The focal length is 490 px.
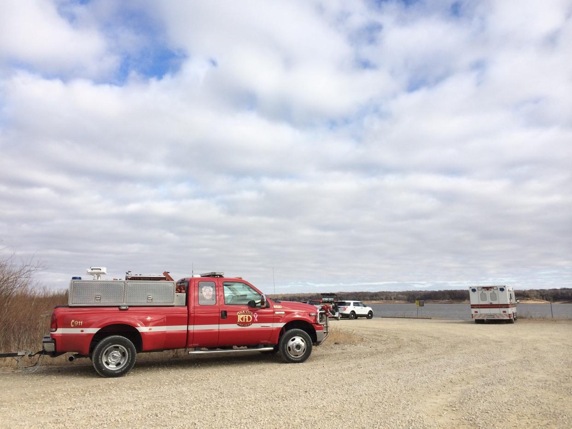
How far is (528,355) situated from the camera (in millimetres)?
12727

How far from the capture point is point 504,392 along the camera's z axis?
8.01m

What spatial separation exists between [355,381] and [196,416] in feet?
11.4

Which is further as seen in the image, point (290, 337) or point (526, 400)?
point (290, 337)

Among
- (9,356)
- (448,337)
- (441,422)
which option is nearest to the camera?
(441,422)

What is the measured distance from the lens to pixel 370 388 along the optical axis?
838 centimetres

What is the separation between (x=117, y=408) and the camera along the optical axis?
709cm

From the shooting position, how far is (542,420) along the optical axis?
6.40 meters

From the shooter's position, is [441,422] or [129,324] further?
[129,324]

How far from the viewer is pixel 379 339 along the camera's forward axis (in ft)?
57.6

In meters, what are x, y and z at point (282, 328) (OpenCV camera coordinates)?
(-0.08, 2.71, 11.57)

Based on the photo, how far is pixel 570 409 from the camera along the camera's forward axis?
696 centimetres

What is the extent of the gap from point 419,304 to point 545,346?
23.9 meters

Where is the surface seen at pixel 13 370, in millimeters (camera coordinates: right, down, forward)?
(-5935, 3397, 10594)

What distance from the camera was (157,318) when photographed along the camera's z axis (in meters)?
10.2

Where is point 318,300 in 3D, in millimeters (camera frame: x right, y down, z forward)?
(2547, 6834, 38688)

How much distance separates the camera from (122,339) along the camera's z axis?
9.80 m

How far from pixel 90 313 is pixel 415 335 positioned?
13146mm

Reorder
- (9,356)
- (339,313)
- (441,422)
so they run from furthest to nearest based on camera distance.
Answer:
(339,313), (9,356), (441,422)

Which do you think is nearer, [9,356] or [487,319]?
[9,356]

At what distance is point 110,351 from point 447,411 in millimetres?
6496

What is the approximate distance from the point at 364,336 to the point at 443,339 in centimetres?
298

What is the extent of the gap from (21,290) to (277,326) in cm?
848
